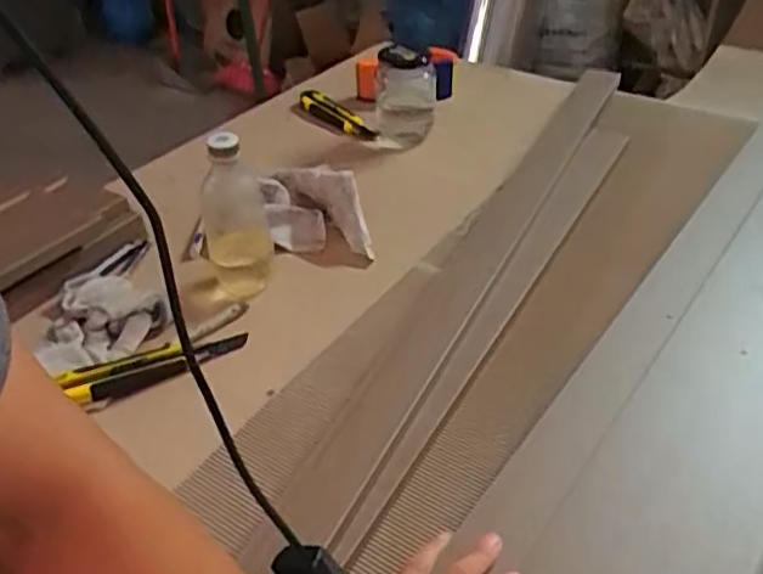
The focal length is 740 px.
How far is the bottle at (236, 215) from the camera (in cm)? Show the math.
Edges: (215, 131), (250, 298)
Physical span across the view: about 16.9 cm
Span in the image = sqrt((250 - 215)^2 + (298 - 131)^2) = 171 px
Depth = focal length * physical span / span in the image = 740 * 16.9 / 171 = 73.1 cm
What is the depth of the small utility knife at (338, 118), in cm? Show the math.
Edges: (300, 94), (376, 139)
Physical span across the view: about 12.4 cm
Span in the image = sqrt((376 - 300)^2 + (139 - 94)^2) = 88 px
Depth = focal length * physical span / span in the image = 740 * 12.4 / 88 = 104.3 cm
